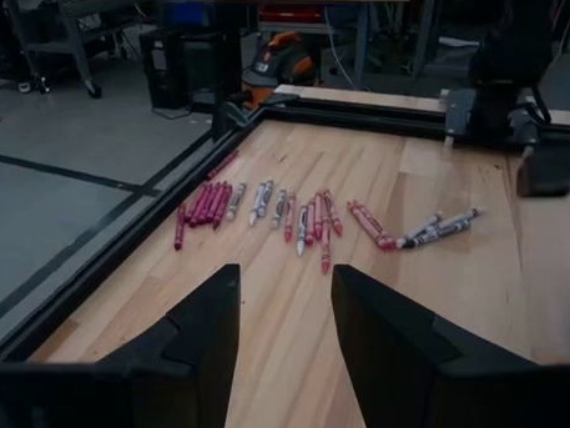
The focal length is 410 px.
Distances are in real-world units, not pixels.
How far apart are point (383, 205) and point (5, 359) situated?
41.9cm

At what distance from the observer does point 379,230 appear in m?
0.462

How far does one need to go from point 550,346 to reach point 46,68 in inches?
159.76

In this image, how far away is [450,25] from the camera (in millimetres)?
3102

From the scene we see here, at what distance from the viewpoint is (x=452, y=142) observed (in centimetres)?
63.4

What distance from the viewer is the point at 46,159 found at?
2.388 m

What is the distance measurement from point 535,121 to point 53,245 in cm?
180.4

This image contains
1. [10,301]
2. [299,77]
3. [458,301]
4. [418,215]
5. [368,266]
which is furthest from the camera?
[299,77]

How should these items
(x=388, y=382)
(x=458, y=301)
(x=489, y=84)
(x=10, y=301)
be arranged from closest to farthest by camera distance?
(x=388, y=382)
(x=458, y=301)
(x=489, y=84)
(x=10, y=301)

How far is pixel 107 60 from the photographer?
13.370ft

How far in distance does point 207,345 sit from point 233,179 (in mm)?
508

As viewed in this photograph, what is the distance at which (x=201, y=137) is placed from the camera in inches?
101.67

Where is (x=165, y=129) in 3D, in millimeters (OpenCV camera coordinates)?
(-819, -578, 2703)

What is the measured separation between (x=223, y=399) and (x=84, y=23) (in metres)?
4.017

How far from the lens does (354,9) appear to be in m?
2.957

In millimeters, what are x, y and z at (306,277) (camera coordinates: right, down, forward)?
(20, 63, 406)

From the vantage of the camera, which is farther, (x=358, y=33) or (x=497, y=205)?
(x=358, y=33)

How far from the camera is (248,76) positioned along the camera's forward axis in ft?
7.224

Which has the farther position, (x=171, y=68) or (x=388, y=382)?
(x=171, y=68)

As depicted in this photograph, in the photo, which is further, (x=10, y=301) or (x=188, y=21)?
(x=188, y=21)

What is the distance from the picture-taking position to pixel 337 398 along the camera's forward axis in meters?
0.303

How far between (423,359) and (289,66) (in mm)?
2212

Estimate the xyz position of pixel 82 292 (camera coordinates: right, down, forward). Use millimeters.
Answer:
(-195, 76, 375)
